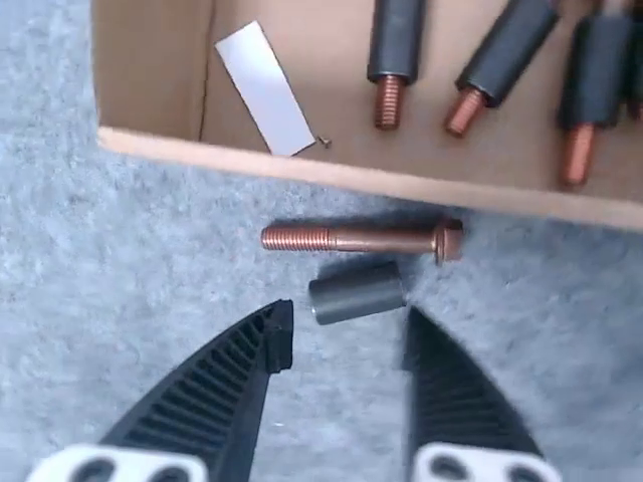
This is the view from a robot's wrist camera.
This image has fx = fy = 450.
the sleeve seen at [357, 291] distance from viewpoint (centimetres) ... 16.4
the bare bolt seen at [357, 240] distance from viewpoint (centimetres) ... 16.8
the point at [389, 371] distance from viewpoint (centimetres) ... 18.2
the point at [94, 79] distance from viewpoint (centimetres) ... 11.6
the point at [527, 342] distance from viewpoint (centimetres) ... 17.5
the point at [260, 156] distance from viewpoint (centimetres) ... 11.0
